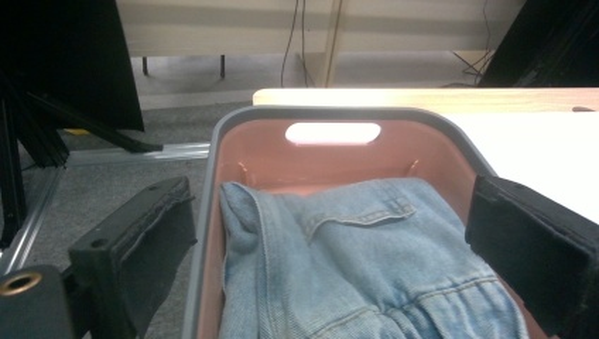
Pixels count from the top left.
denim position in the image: x=353, y=260
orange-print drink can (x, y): not visible
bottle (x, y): not in view
